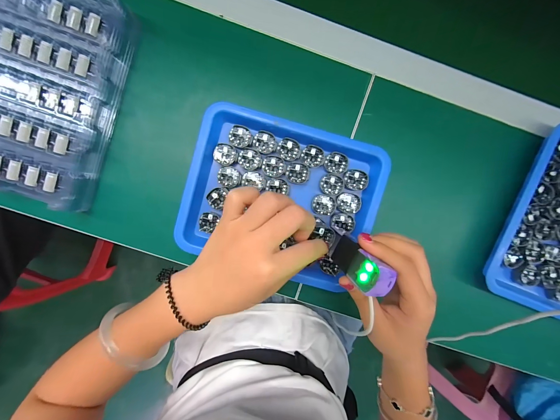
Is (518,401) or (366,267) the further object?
(518,401)

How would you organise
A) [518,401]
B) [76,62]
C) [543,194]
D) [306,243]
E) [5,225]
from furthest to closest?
1. [518,401]
2. [5,225]
3. [543,194]
4. [76,62]
5. [306,243]

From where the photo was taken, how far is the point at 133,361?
0.225m

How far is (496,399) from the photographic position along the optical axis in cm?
62.0

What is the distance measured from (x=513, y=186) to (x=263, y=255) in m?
0.345

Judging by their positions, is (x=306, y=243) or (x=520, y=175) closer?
(x=306, y=243)

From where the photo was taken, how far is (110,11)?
0.256m

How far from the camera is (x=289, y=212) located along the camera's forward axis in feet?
0.584

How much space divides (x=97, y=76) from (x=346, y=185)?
30.2 cm

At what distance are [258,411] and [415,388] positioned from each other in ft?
0.495

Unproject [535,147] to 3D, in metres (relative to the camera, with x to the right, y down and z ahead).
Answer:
(0.312, -0.076, 0.298)

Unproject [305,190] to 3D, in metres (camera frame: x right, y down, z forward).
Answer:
(0.031, -0.024, 0.298)

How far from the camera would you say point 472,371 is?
1.015 m

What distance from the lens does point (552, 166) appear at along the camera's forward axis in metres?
0.295

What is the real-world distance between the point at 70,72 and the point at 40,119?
60 millimetres

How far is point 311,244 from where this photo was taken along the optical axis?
19.3cm

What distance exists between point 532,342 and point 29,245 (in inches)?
48.71

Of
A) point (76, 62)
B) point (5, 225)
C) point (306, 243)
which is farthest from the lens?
point (5, 225)

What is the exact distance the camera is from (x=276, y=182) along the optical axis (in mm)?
294

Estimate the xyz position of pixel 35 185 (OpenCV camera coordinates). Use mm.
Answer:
(-268, -27, 269)

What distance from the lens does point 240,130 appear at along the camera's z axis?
28.9cm

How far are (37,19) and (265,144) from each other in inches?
10.47

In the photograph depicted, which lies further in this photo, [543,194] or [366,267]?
[543,194]
